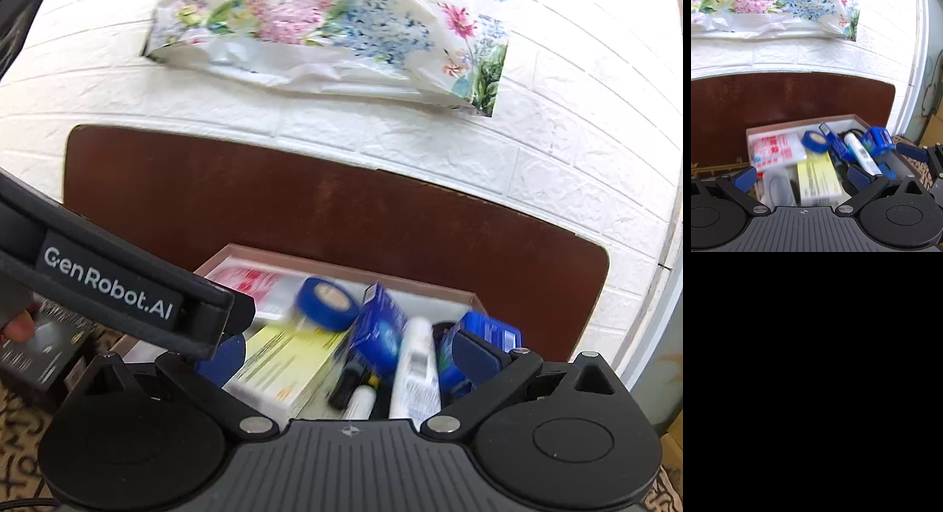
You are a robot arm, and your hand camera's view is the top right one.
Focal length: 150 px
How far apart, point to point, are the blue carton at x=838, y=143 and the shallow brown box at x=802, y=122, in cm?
10.5

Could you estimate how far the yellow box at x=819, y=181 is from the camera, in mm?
227

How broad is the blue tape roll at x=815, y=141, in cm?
5.5

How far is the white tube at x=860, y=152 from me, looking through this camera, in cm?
27.3

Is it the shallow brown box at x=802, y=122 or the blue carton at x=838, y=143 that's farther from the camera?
shallow brown box

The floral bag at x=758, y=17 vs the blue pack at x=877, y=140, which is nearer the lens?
floral bag

